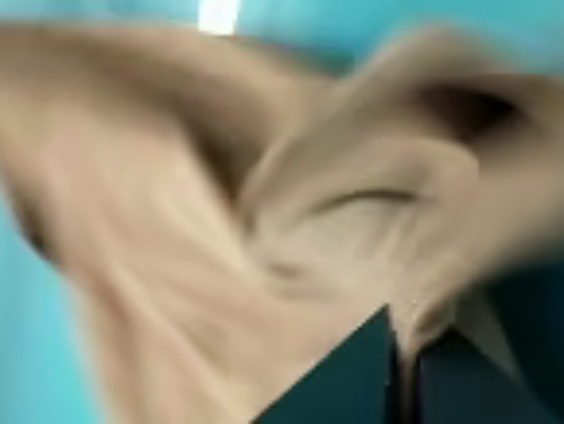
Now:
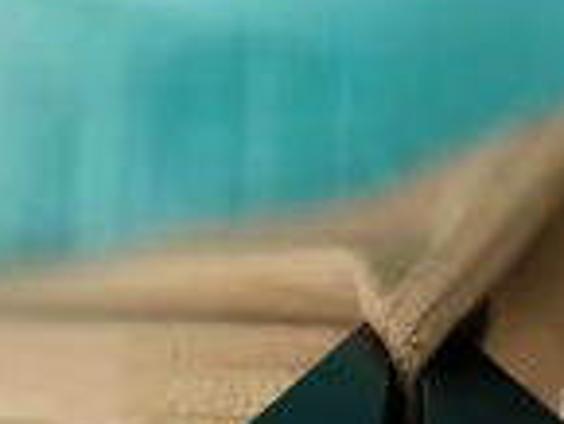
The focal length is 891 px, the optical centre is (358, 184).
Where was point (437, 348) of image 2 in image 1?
on the gripper
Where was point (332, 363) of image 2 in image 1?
on the gripper
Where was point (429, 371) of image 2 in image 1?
on the gripper
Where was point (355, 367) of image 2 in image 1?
on the gripper
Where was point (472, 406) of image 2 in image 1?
on the gripper
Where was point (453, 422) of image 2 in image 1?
on the gripper
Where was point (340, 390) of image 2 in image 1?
on the gripper
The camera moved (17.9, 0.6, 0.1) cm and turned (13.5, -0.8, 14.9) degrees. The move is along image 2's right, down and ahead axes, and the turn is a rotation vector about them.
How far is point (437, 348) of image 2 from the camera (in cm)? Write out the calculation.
In image 1: it moves with the camera, so can't triangulate
Depth by eye ~ 16.9 cm
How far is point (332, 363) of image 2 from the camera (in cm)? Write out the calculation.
In image 1: it moves with the camera, so can't triangulate
Depth by eye ~ 16.2 cm
